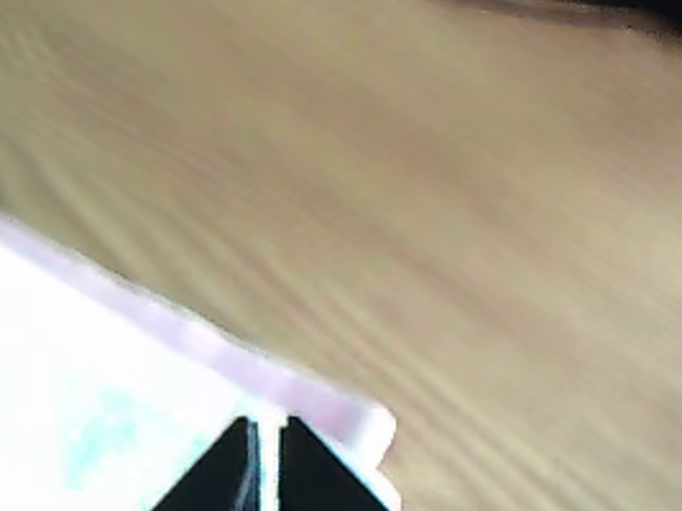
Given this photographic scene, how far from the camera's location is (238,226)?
0.301 m

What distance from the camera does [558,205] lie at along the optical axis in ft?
1.015

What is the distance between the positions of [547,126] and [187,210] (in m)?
0.102

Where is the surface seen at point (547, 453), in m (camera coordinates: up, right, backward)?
(-0.046, 0.048, -0.276)

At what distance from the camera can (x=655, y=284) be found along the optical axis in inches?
11.81

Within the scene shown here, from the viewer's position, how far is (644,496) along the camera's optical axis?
0.272m

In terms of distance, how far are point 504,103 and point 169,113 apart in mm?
93

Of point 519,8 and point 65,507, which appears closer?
point 65,507

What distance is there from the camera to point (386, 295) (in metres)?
0.294

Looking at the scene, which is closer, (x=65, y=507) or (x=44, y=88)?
(x=65, y=507)

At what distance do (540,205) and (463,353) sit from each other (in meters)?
0.049

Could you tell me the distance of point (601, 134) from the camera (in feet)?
1.055

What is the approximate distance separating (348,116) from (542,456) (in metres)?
0.106

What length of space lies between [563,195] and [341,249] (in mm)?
62

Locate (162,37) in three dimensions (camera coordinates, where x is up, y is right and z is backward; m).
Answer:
(0.063, -0.052, -0.330)

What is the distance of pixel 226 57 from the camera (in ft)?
1.074

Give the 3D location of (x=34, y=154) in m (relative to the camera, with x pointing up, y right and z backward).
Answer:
(0.027, -0.083, -0.308)

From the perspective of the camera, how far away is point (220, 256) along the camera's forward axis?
0.296m

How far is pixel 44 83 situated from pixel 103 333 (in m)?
0.081

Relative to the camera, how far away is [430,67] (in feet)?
1.082

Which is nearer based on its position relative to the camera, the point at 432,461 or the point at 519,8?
the point at 432,461
